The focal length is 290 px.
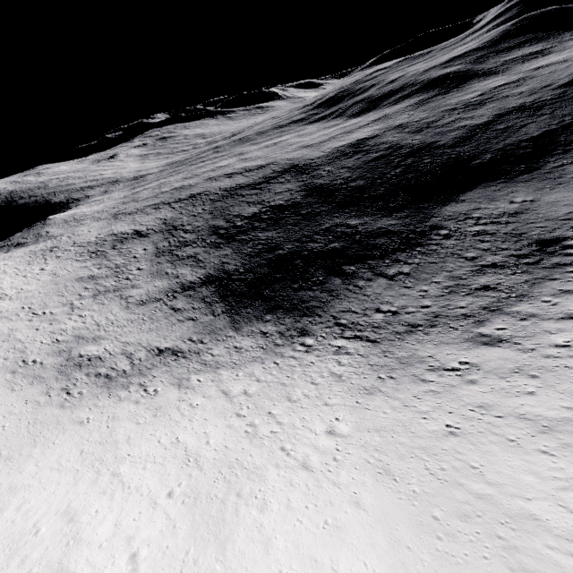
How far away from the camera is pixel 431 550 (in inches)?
477

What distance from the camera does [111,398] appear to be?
2950 centimetres

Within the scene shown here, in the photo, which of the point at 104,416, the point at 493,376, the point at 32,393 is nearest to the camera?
the point at 493,376

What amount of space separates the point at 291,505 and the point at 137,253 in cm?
5425

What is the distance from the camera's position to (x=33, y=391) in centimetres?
3000

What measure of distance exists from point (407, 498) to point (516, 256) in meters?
26.2

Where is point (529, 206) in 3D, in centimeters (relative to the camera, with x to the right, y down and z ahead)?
(2863, -944, 3375)

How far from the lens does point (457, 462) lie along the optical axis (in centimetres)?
1564

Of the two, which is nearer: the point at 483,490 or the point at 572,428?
the point at 483,490

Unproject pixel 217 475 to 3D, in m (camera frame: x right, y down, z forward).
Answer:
(-4.49, 12.25, 18.53)

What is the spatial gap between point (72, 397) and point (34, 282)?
32.1 metres

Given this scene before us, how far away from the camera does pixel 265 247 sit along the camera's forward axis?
50000 millimetres

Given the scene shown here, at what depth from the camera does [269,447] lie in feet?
66.0

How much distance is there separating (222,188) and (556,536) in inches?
3241

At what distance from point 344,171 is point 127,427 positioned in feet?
195

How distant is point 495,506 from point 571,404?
317 inches

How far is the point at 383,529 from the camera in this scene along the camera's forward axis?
1332cm

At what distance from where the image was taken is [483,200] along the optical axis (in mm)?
38875

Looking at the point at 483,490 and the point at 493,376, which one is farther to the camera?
the point at 493,376

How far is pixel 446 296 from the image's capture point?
28.8 metres

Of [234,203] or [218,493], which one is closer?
[218,493]

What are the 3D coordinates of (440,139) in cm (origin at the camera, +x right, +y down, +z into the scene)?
(3038, -2914, 5669)

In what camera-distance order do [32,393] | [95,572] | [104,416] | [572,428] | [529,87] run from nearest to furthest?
[95,572], [572,428], [104,416], [32,393], [529,87]
